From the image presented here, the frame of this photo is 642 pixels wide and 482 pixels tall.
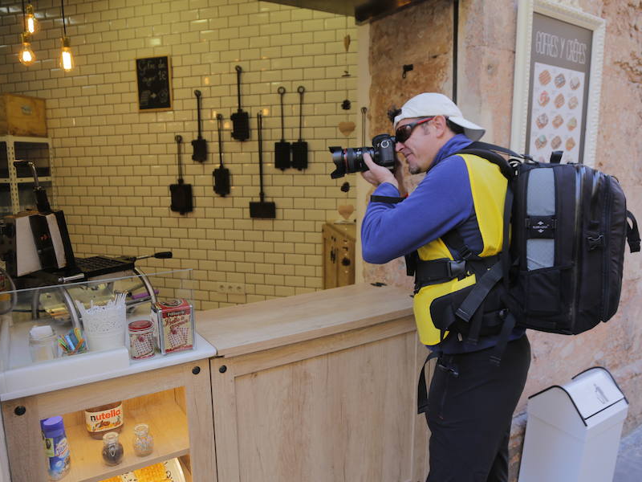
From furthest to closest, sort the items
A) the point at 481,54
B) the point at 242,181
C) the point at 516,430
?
the point at 242,181, the point at 516,430, the point at 481,54

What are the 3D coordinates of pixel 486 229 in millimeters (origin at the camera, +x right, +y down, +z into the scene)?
(523, -37, 1564)

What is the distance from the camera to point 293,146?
424 cm

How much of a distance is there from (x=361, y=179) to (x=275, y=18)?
2.31 m

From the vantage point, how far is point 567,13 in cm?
238

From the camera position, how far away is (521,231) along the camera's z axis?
158cm

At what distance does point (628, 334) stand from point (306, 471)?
243cm

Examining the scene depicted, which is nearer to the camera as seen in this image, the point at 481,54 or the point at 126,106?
the point at 481,54

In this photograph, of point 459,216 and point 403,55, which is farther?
point 403,55

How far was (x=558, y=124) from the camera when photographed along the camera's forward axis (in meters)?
2.49

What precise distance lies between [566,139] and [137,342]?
2250mm

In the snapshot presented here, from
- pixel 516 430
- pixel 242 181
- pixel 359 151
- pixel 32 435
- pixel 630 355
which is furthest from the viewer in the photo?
pixel 242 181

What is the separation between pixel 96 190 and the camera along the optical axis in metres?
4.97

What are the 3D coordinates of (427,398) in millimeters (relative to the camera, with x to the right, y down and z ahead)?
(412, 609, 1915)

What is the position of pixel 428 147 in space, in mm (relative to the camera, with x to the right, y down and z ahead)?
(376, -328, 1733)

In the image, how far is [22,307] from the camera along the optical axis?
1.59 metres

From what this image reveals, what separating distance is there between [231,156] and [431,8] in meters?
2.60

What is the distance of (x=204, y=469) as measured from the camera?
173cm

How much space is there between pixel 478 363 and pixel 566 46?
1701mm

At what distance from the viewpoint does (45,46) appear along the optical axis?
4894mm

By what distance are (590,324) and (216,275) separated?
3.62m

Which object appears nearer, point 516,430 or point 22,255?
point 22,255

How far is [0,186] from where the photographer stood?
15.0 feet
